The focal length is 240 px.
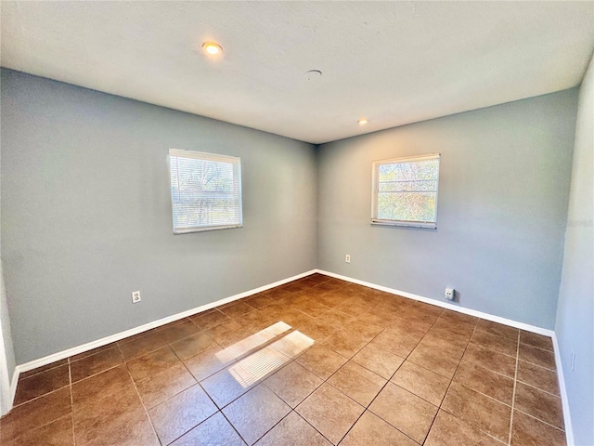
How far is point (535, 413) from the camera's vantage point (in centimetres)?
153

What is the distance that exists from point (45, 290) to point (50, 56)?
1822 millimetres

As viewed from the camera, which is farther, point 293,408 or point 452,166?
point 452,166

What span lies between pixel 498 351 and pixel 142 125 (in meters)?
4.08

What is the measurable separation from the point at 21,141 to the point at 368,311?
3700 mm

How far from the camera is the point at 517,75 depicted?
76.7 inches

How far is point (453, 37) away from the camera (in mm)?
1482

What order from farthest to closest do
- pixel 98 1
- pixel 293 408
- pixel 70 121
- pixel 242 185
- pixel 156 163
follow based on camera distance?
pixel 242 185
pixel 156 163
pixel 70 121
pixel 293 408
pixel 98 1

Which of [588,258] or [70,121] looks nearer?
[588,258]

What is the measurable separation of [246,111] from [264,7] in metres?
1.51

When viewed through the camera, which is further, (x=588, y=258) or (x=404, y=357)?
(x=404, y=357)

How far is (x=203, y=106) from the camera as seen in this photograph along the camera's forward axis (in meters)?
2.55

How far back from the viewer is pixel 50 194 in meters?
1.99

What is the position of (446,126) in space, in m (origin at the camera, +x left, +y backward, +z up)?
(-1.84, -2.89, 1.18)

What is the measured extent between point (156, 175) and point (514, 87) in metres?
3.60

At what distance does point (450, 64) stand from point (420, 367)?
7.90 feet

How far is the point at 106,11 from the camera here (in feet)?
4.14

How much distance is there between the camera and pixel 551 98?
2248 millimetres

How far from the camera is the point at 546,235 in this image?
2.35 meters

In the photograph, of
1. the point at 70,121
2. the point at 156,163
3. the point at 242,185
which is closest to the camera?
the point at 70,121

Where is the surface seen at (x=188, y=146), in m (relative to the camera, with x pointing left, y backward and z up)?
(1.27, -2.77, 0.90)

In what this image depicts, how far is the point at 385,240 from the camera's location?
354 cm

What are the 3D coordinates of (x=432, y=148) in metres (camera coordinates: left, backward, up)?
(-1.73, -3.02, 0.96)
